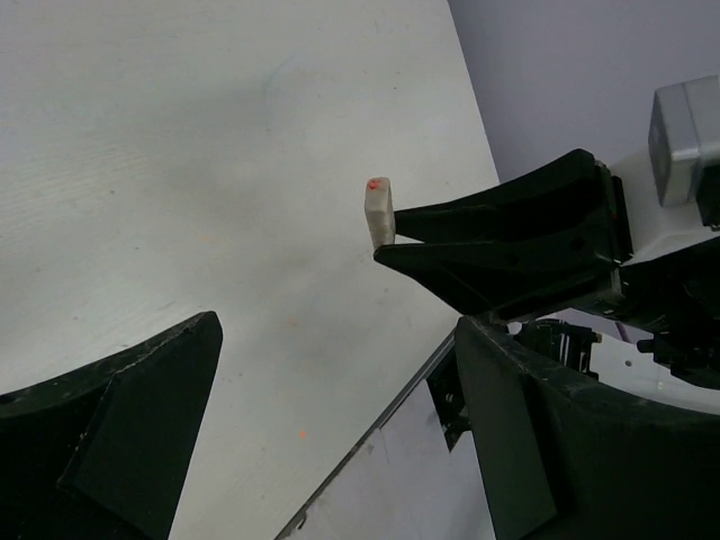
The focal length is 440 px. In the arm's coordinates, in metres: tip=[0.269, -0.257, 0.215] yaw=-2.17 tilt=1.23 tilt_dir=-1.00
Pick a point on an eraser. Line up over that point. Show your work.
Eraser: at (380, 214)
Going straight down, the gripper lands at: (120, 333)
Error right in the image ≈ 0.071 m
Error up in the image ≈ 0.062 m
Image right, in the arm's axes = (cos(yaw), sin(yaw)) = (cos(-2.17), sin(-2.17)) = (-0.564, -0.826)
Image up, in the arm's axes = (-sin(yaw), cos(yaw)) = (0.826, -0.564)
Move = error right * image right + error up * image up = 0.071 * (-0.564, -0.826) + 0.062 * (0.826, -0.564) = (0.011, -0.094) m
Goal = tip + move = (0.269, -0.257) + (0.011, -0.094) = (0.280, -0.351) m
Length of the move = sqrt(0.011^2 + (-0.094)^2) = 0.095 m
Lined up to begin with (within 0.02 m)? 0.095 >= 0.02, so no
